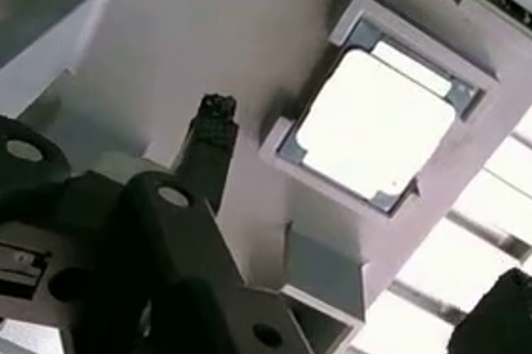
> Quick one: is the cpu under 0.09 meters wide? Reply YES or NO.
YES
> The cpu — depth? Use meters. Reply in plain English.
The camera depth at the cpu is 0.251 meters.
